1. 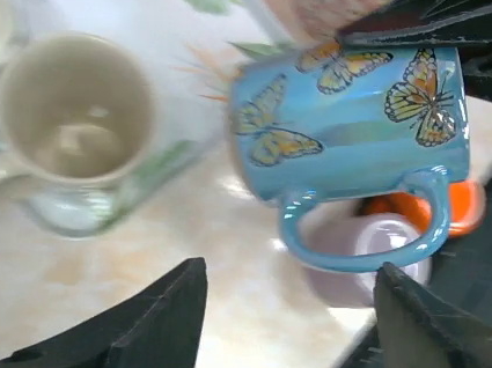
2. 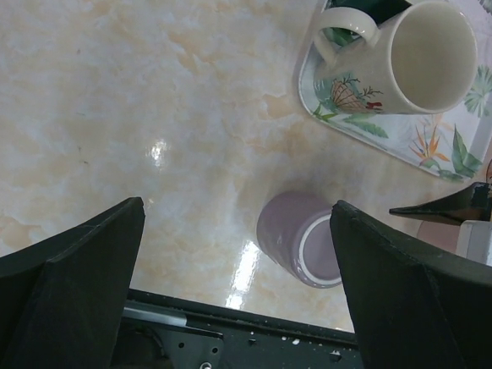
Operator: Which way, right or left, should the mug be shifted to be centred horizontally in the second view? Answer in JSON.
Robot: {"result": "left"}
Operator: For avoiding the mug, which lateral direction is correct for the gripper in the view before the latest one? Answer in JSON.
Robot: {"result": "left"}
